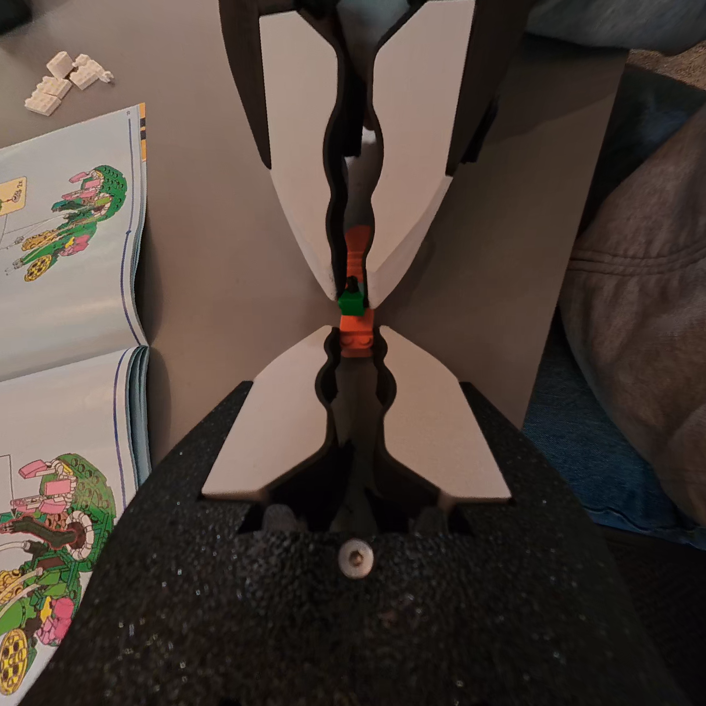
Depth-wise, of the point at x=693, y=67 and the grey table at pixel x=214, y=236, the nearer is the grey table at pixel x=214, y=236.
The estimated depth of the open instruction booklet at pixel x=68, y=267 from the camera is 0.170 metres.
The estimated depth of the point at x=468, y=255 from the camera is 0.153 metres.
The point at x=182, y=282 lies at roughly 0.171 metres from the camera.
Measured in 3D, the distance from the open instruction booklet at pixel x=68, y=267 to the grey table at pixel x=214, y=236 is 0.083 metres.
Of the point at x=263, y=572 and the point at x=698, y=656, the shallower in depth is the point at x=263, y=572.
From the viewpoint of this photo, the point at x=200, y=291 is 0.168 metres away.
